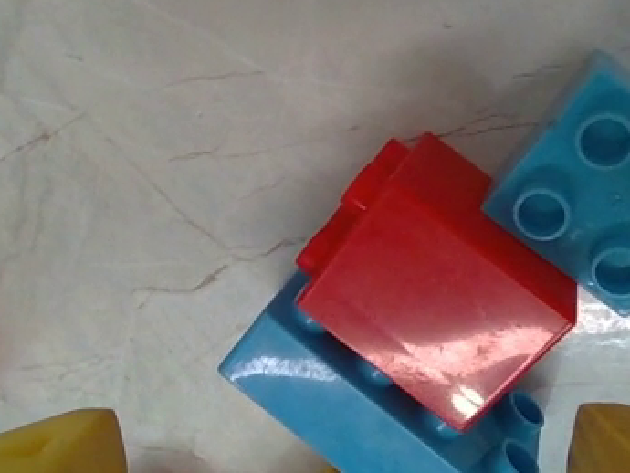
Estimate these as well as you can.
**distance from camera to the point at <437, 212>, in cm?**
Close to 11.8 centimeters.

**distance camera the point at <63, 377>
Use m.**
Close to 0.209 meters.

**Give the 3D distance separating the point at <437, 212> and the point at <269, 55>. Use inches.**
About 2.1 inches, straight-line.

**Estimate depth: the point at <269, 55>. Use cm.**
Roughly 14.8 centimeters.

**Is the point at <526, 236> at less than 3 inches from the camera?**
No

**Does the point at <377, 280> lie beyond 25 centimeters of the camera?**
No

